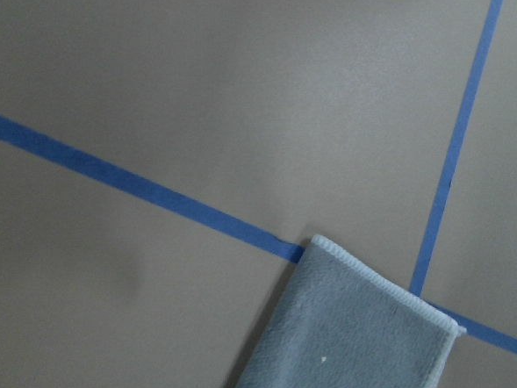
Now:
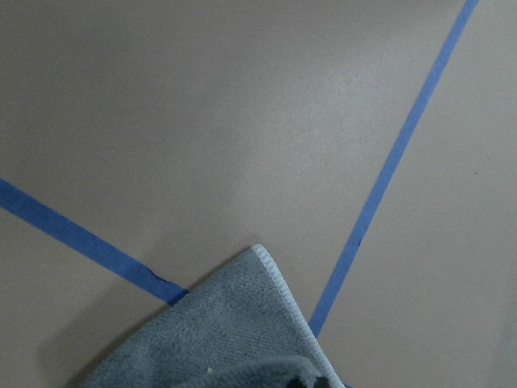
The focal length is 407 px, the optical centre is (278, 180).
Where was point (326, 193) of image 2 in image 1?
[411, 143]
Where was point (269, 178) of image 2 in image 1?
[358, 138]
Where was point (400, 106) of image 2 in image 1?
[467, 46]
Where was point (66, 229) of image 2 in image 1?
[200, 211]
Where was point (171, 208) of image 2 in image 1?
[281, 179]
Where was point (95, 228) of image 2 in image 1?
[222, 207]
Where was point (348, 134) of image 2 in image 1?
[422, 83]
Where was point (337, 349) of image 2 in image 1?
[445, 285]
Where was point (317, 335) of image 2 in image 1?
[425, 274]
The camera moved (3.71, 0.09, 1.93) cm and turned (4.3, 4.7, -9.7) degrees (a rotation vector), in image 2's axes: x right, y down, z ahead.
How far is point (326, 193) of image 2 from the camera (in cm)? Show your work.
Match in image 1: (411, 143)
Lens distortion: small
Without the rotation = (411, 143) rotated by (-4.3, -4.7, 9.7) degrees = (376, 194)
Parallax in x = 376 − 326 = 50 px
Pixels from centre = 376 − 278 = 98 px
Depth = (focal length × move right − pixels from centre × move ahead) ÷ parallax = (407 × 3.71 − 98 × 1.93) ÷ 50 = (1509.97 − 189.14) ÷ 50 = 1320.83 ÷ 50 = 26.4 cm
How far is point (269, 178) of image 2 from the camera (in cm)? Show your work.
Match in image 1: (358, 138)
Lens distortion: small
Without the rotation = (358, 138) rotated by (-4.3, -4.7, 9.7) degrees = (327, 180)
Parallax in x = 327 − 269 = 58 px
Pixels from centre = 327 − 278 = 49 px
Depth = (focal length × move right − pixels from centre × move ahead) ÷ parallax = (407 × 3.71 − 49 × 1.93) ÷ 58 = (1509.97 − 94.57) ÷ 58 = 1415.4 ÷ 58 = 24.4 cm
